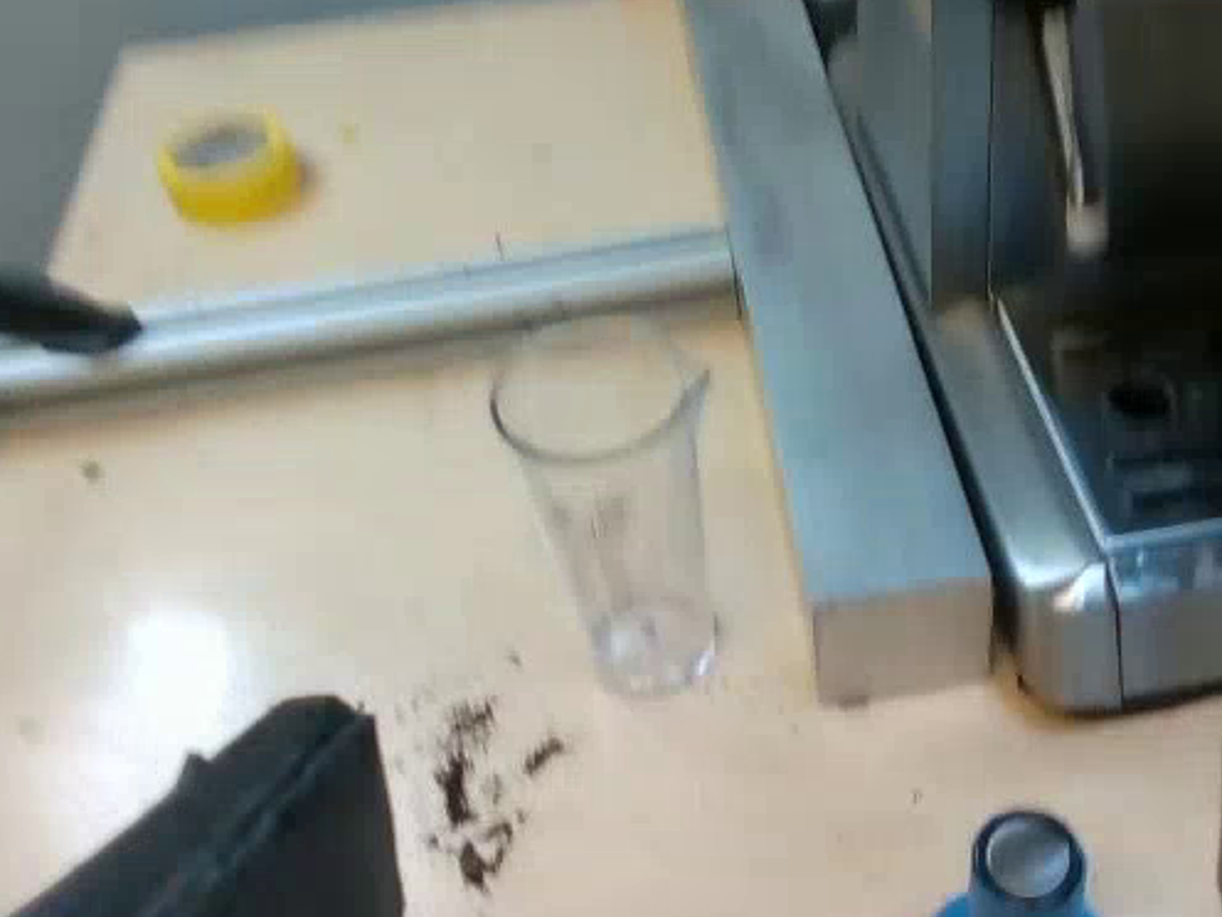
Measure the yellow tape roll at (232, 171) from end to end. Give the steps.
True size ≈ 5.4 cm
Opposite edges: (165, 186), (294, 153)
Apparent size = √((294 − 165)² + (186 − 153)²) = 133 px
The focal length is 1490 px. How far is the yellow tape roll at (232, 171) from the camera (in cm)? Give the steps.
Distance from the camera = focal length × true size / apparent size = 1490 × 5.4 / 133 = 60.5 cm
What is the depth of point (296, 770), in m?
0.100
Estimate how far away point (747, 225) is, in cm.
53.2
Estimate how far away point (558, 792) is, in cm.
42.7
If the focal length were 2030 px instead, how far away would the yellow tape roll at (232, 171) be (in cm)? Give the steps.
Distance from the camera = focal length × true size / apparent size = 2030 × 5.4 / 133 = 82.4 cm
